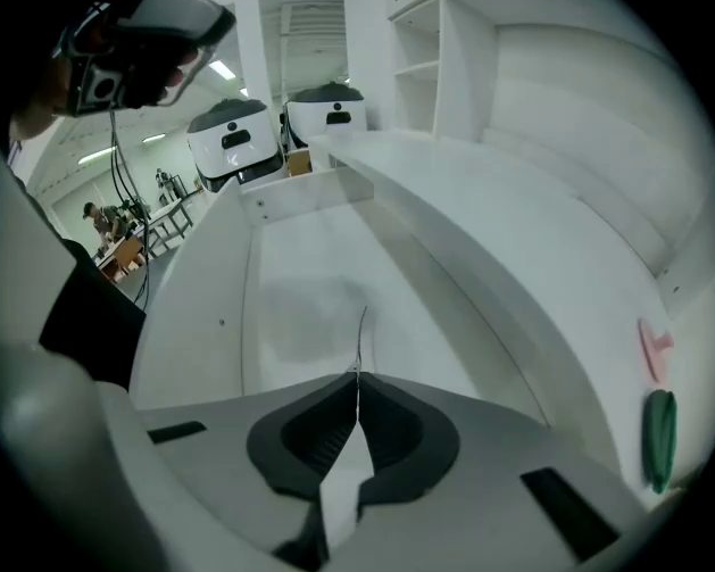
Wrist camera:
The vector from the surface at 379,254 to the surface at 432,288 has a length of 0.095 metres.
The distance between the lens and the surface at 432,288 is 0.217 metres.
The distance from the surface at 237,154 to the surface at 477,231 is 1.226 metres.
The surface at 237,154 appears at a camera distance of 0.718 metres.
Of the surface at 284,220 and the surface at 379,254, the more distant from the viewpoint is the surface at 284,220.
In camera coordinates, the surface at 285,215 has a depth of 0.342 metres.
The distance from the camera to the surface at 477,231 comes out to 0.078 metres.
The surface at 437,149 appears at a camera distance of 0.253 metres.
